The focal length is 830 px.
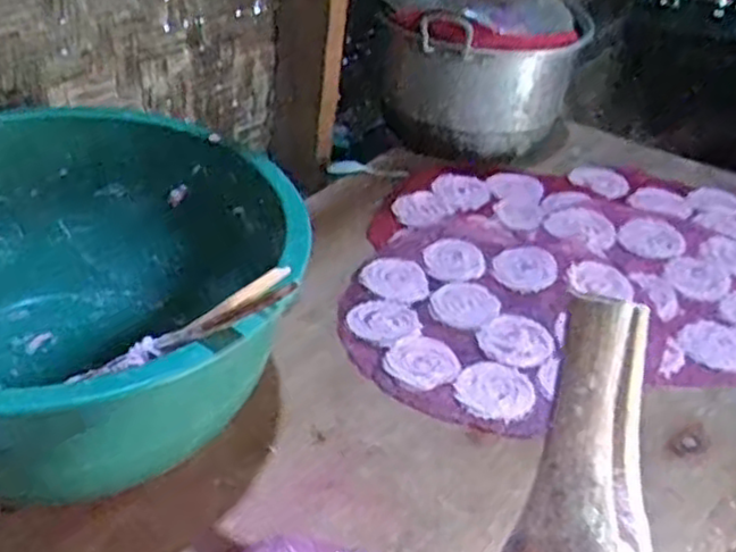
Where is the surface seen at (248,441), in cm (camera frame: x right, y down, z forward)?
(-11.0, 15.2, 76.3)

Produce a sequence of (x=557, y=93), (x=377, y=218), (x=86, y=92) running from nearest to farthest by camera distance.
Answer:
(x=86, y=92)
(x=377, y=218)
(x=557, y=93)

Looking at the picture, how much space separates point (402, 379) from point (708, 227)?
510 millimetres

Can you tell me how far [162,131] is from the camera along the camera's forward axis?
872 mm

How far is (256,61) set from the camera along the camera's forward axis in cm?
121.6

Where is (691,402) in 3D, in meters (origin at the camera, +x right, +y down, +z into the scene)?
(0.323, 0.127, 0.861)

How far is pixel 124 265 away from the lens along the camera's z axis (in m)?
0.931

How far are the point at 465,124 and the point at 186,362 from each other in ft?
2.379

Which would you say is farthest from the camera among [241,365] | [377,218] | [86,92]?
[377,218]

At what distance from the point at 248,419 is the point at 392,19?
2.195ft

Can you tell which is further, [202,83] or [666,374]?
[202,83]

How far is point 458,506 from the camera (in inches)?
28.76

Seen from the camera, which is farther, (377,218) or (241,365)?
(377,218)

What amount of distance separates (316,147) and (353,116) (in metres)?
0.190

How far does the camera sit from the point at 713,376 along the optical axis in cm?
90.7

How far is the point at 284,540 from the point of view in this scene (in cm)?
67.7

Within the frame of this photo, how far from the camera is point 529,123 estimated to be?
121.2cm

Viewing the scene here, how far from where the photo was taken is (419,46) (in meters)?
1.159

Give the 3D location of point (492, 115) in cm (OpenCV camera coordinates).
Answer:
(17.5, -22.7, 118.9)

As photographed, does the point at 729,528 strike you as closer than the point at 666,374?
Yes

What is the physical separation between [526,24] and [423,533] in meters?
0.764

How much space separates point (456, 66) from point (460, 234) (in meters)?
0.235

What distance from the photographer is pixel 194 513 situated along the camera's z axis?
70.1 centimetres
